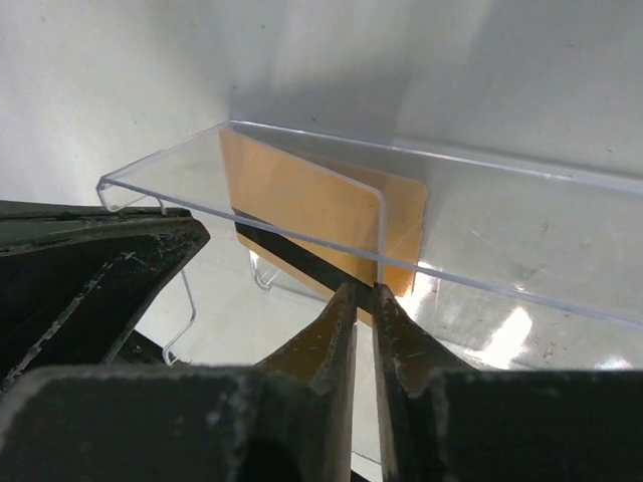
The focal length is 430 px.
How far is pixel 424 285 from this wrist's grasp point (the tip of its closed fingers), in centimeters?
4.1

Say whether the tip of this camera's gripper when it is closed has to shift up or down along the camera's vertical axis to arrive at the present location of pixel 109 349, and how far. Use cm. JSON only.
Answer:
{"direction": "down", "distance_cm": 2.0}

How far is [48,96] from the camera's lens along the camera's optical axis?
0.24m

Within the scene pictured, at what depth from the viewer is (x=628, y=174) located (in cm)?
11.8

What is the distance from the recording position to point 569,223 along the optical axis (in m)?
0.13

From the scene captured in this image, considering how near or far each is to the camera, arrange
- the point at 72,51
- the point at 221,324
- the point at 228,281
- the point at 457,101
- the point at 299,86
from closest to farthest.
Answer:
the point at 457,101 → the point at 299,86 → the point at 72,51 → the point at 228,281 → the point at 221,324

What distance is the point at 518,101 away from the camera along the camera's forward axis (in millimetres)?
123

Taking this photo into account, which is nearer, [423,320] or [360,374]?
[423,320]

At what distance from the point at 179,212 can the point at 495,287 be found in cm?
12.6

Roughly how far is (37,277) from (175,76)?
0.319 feet

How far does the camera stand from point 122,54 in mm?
195

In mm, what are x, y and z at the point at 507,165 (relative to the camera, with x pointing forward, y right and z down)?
(135, 61, -25)

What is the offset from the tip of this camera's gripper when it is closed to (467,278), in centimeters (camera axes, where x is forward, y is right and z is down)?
(1.3, 4.1, -0.3)

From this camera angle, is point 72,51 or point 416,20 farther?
point 72,51

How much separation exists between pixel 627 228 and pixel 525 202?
0.03 meters

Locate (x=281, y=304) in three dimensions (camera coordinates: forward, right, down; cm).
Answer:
(23.4, -2.0, 3.4)

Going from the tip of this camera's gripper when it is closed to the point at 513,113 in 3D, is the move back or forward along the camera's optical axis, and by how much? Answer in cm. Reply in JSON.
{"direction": "back", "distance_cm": 2.3}

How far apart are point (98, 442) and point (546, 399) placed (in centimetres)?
3.4

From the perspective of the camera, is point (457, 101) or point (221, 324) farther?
point (221, 324)

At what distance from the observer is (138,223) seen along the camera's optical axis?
0.16m

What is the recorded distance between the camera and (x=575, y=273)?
0.465 ft

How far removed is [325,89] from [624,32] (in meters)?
0.09

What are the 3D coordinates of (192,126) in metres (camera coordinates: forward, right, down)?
(0.197, -0.056, -0.051)

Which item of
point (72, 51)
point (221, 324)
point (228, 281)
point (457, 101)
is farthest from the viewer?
point (221, 324)

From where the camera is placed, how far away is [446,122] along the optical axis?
13.8 centimetres

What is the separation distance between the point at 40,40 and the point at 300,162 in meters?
0.15

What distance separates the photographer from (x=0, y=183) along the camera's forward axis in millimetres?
319
